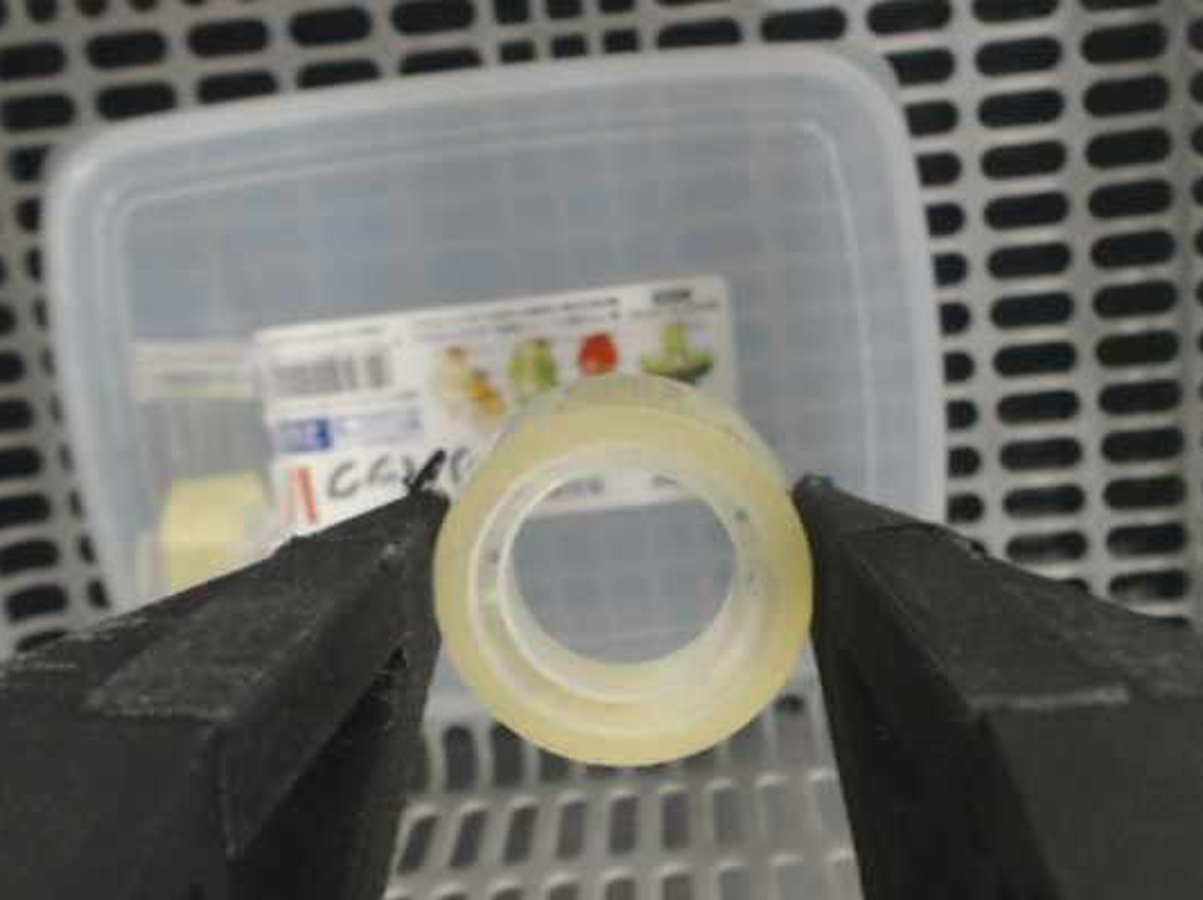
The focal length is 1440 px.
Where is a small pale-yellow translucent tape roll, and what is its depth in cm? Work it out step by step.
Position in the image: (583, 707)
Edge pixels: (471, 479), (788, 669)
Apparent size = sqrt((788 - 471)^2 + (669 - 479)^2) = 370 px
True size ≈ 4.0 cm
Depth = focal length * true size / apparent size = 1440 * 4.0 / 370 = 15.6 cm
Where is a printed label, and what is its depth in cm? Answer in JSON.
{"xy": [364, 395], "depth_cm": 33.9}
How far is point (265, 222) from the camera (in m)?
0.333
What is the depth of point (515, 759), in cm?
43.0
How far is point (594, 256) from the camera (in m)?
0.333
